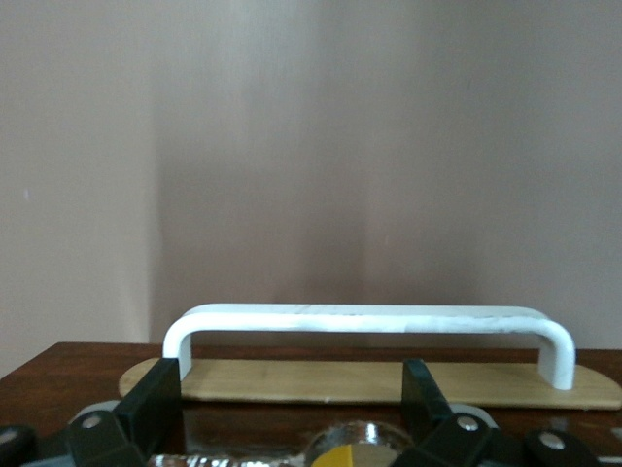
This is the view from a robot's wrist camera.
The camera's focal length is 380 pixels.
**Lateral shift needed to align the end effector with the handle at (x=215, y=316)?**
To line the gripper up with the handle at (x=215, y=316), it needs to move 35 mm left.

